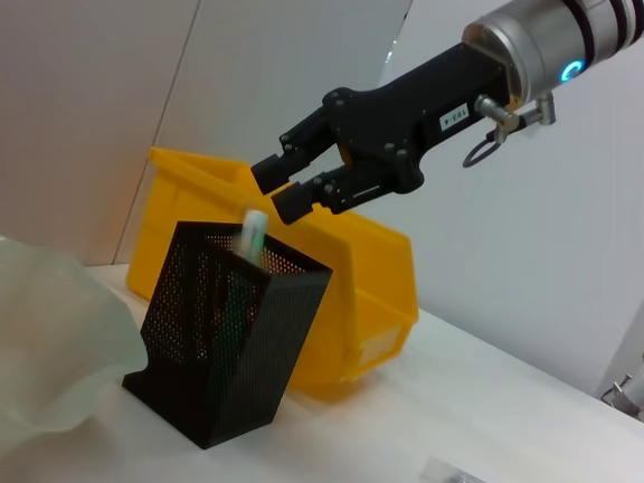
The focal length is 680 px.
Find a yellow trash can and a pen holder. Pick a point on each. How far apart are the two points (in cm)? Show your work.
Yellow trash can: at (367, 316), depth: about 58.3 cm
Pen holder: at (227, 322), depth: about 37.4 cm
Gap in the image plane: about 10.6 cm
Depth gap = 58.3 - 37.4 = 20.9 cm
Distance = sqrt(gap in the image plane^2 + depth gap^2) = sqrt(10.6^2 + 20.9^2) = 23.4 cm
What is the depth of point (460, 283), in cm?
89.0
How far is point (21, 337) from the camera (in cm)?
39.6
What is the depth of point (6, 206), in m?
0.488
